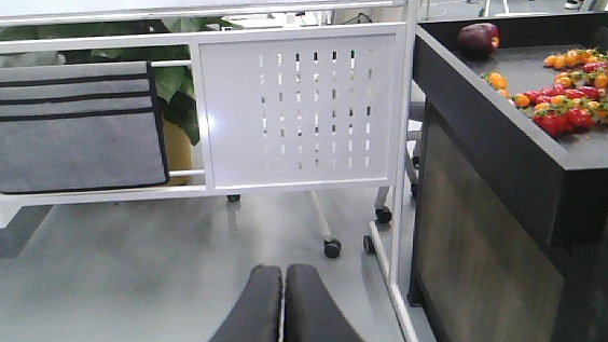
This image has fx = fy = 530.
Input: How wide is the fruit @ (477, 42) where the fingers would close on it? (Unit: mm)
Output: About 90 millimetres
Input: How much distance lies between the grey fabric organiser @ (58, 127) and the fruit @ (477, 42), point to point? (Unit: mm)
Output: About 925 millimetres
